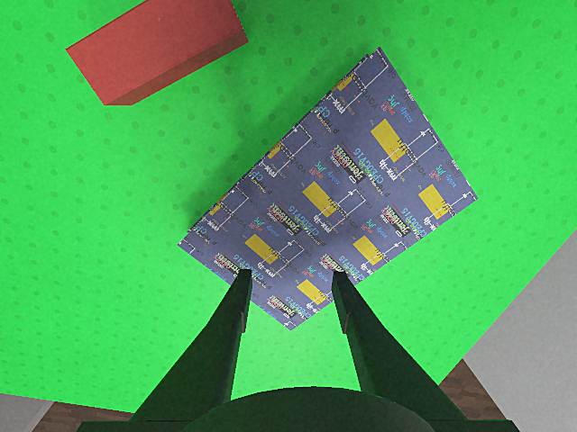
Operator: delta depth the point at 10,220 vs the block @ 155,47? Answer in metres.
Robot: 0.065
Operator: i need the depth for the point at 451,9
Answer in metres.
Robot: 0.144
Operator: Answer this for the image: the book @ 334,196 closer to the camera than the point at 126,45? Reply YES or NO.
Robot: NO
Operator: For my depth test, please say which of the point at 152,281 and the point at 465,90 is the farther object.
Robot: point at 152,281
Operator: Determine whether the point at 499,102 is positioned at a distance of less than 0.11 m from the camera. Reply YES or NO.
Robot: NO
